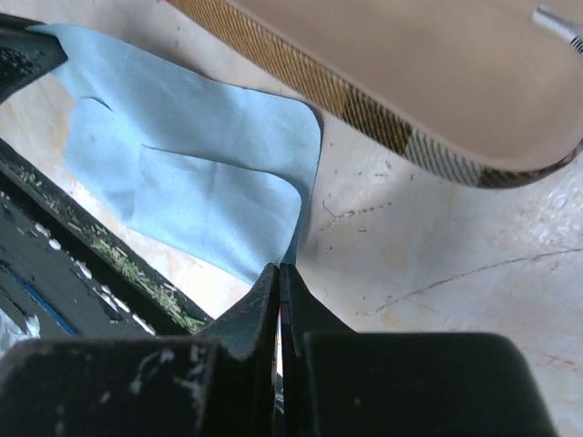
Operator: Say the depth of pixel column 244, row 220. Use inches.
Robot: ~6.0 inches
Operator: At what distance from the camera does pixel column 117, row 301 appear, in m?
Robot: ~0.232 metres
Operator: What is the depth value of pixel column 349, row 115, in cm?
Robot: ~7.8 centimetres
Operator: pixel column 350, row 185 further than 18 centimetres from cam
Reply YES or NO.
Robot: NO
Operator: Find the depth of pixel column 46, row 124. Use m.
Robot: ~0.218 metres
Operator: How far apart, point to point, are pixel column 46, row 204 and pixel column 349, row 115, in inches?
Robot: ~10.5 inches
